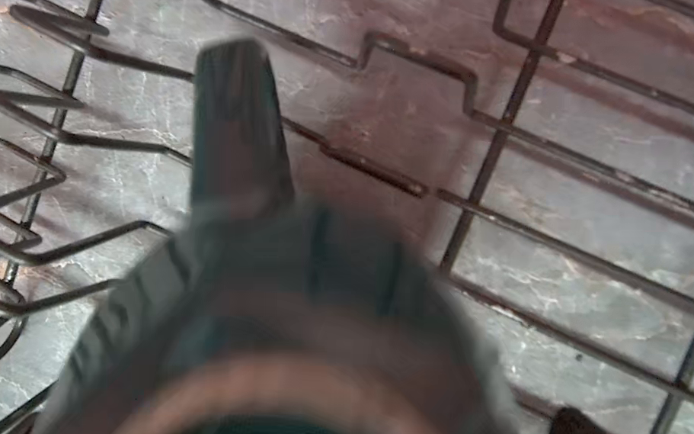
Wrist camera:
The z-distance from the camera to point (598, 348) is 20.3 centimetres.
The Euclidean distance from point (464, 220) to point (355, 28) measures 7.8 centimetres.
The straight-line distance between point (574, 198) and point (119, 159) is 17.6 centimetres.
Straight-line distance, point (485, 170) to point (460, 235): 2.4 centimetres.
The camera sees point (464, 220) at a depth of 19.7 centimetres.
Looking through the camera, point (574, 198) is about 19.5 centimetres away.
